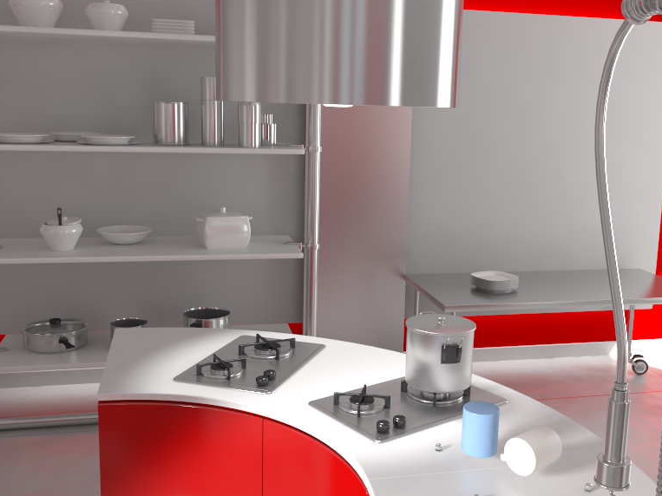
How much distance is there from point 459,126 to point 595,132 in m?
3.53

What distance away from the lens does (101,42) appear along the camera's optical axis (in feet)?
12.8

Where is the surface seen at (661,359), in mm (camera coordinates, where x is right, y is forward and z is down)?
(2252, 5141, 760)

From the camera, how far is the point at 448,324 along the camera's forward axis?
2023mm

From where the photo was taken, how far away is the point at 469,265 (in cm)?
460

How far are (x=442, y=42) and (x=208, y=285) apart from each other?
109 inches

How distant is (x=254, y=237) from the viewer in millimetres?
4221

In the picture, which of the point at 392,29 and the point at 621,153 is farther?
the point at 621,153

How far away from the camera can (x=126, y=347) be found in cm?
246

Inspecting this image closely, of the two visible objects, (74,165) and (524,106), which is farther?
(524,106)

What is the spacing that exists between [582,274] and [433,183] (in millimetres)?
1068

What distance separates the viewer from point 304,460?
190cm

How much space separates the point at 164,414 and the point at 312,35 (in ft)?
3.51

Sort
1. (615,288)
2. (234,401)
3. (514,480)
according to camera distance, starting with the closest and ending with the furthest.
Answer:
(615,288) < (514,480) < (234,401)

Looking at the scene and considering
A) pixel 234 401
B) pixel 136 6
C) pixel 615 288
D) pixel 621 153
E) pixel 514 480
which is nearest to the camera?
pixel 615 288

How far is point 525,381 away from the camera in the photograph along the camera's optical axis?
470cm

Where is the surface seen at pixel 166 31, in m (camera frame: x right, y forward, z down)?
(-0.77, 3.64, -1.02)

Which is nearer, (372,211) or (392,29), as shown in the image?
(392,29)

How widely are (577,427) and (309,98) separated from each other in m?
1.03

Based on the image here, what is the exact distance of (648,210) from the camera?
188 inches

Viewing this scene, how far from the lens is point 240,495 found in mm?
2067

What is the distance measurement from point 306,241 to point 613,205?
1.95m

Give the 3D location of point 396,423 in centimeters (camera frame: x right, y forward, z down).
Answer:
(16, 186, 42)
